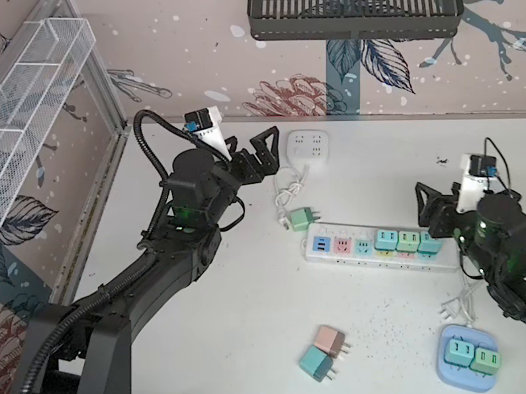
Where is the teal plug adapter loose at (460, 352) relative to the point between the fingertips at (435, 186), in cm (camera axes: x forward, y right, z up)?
-4.7, 3.0, -27.1
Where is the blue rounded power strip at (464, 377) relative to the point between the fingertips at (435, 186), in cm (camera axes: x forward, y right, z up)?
-3.0, 4.3, -32.0
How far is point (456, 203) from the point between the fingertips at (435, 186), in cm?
10.4
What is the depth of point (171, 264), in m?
0.588
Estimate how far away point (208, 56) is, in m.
1.136
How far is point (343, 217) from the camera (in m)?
1.047
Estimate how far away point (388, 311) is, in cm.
91.1
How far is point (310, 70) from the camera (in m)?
1.183
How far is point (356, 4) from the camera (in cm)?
106.5
